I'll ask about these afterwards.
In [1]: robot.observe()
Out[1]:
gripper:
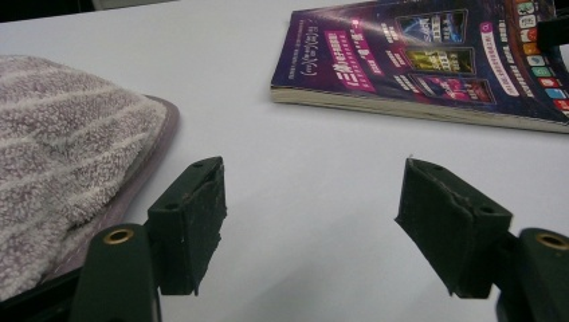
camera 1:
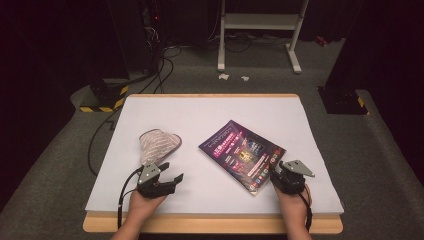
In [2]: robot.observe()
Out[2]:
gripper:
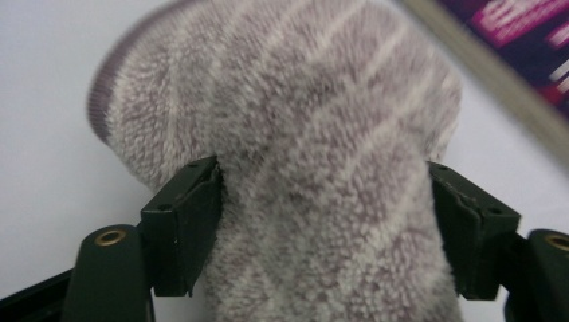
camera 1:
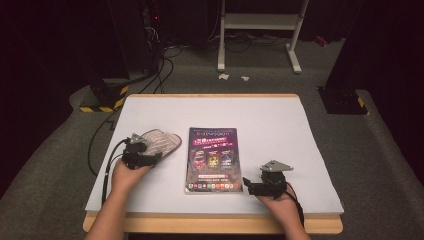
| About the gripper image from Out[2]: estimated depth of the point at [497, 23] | 16.8 cm |
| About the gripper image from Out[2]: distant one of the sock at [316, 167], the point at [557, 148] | the point at [557, 148] |
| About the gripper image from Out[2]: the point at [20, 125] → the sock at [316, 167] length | 14.4 cm |
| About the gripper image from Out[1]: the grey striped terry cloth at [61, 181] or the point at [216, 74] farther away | the point at [216, 74] |
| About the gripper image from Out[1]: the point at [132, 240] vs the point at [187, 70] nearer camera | the point at [132, 240] |
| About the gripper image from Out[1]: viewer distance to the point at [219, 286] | 12.7 cm |
